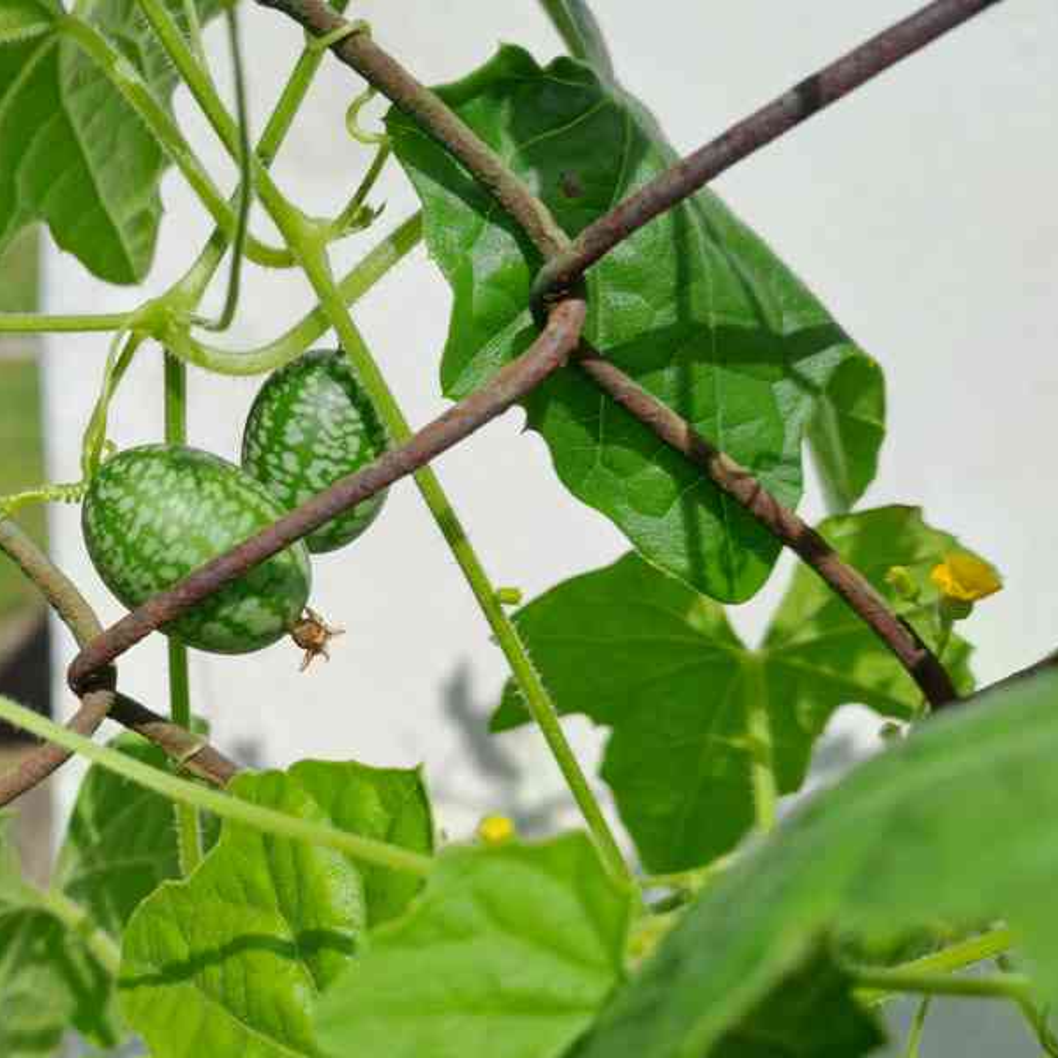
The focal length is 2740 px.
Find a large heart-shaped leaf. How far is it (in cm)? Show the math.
Pixel: (639, 321)
Edges: (459, 81), (774, 554)
Span in pixels = √((774 − 459)² + (554 − 81)²) = 568 px
Real span ≈ 5.2 cm
Distance from the camera = focal length × real span / span in pixels = 2740 × 5.2 / 568 = 25.1 cm
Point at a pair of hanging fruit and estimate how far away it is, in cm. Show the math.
Pixel: (233, 505)
Edges: (124, 602), (369, 399)
Span in pixels = √((369 − 124)² + (602 − 399)²) = 318 px
Real span ≈ 2.9 cm
Distance from the camera = focal length × real span / span in pixels = 2740 × 2.9 / 318 = 25.0 cm
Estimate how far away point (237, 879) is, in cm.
23.9
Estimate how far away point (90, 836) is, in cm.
32.5
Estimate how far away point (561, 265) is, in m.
0.230
